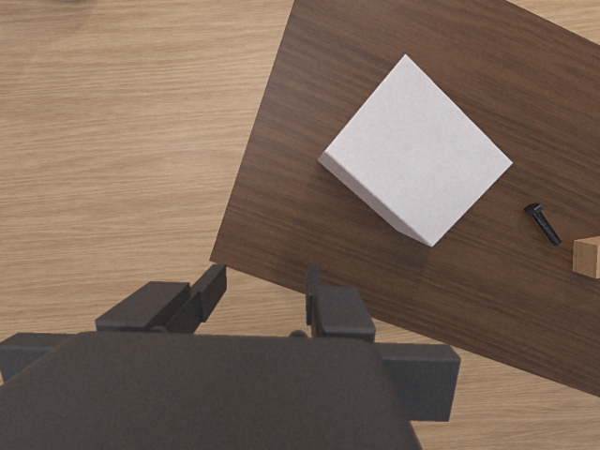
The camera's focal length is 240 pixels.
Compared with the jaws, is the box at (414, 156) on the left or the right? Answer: Right
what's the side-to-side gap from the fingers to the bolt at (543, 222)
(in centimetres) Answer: Right by 20.9 cm
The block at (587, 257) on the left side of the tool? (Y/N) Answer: N
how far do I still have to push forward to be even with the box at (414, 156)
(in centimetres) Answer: 2.3 cm
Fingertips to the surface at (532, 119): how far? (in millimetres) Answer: 228 mm
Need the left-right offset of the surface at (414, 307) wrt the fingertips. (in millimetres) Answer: Right by 117 mm
